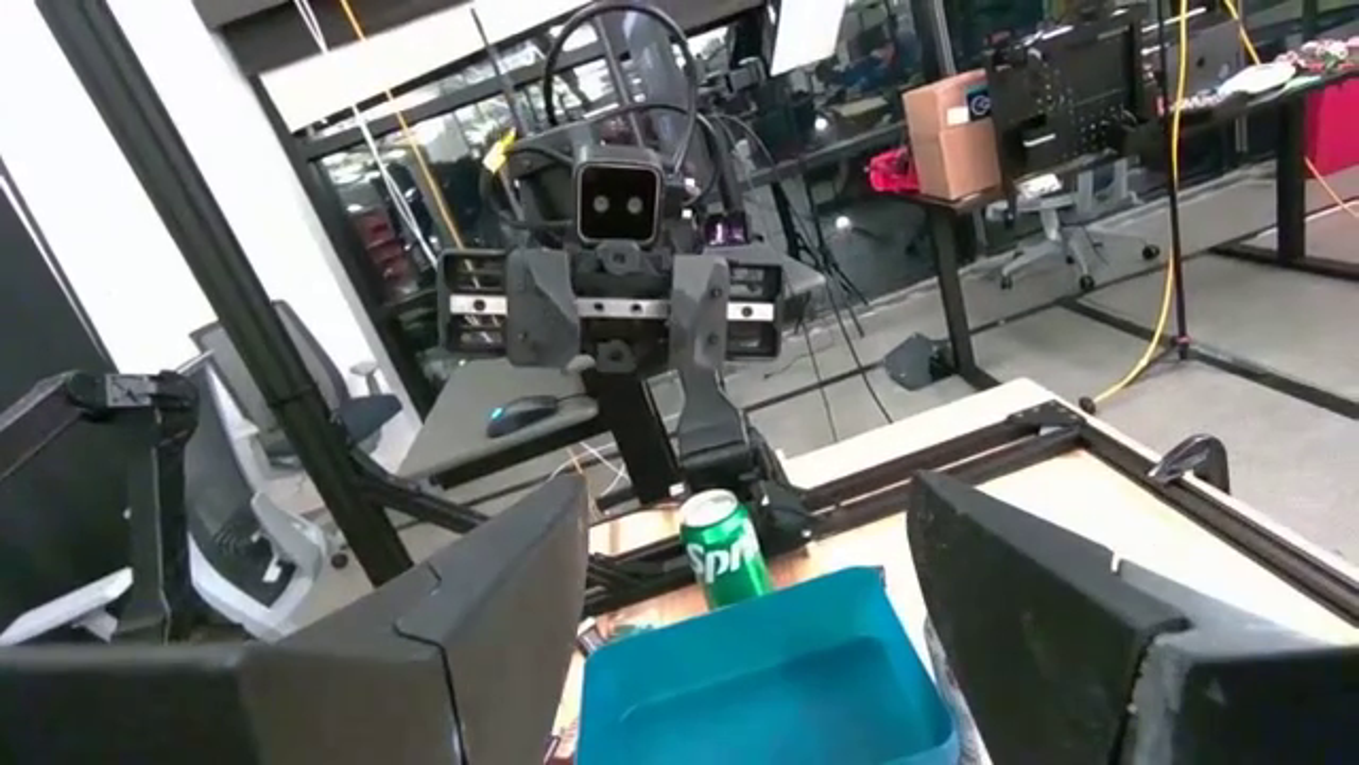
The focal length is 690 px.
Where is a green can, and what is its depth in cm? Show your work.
Pixel: (718, 538)
Edges: (688, 558), (754, 535)
Apparent size = √((754 − 688)² + (558 − 535)²) = 70 px
True size ≈ 6.3 cm
Distance from the camera = focal length × true size / apparent size = 690 × 6.3 / 70 = 62.1 cm
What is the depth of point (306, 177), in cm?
359.6
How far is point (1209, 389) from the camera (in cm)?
222.1
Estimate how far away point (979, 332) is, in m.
3.17
